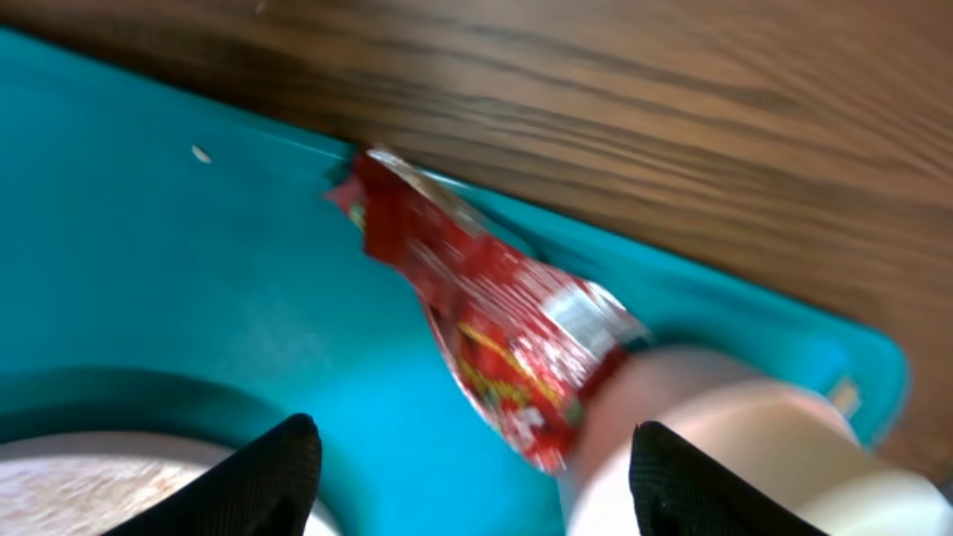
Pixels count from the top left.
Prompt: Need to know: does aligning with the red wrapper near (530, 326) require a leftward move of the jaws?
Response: nope

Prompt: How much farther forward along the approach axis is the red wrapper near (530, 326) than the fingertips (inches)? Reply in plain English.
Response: Looking down the gripper's axis, the fingertips are behind the red wrapper near (530, 326) by 2.7 in.

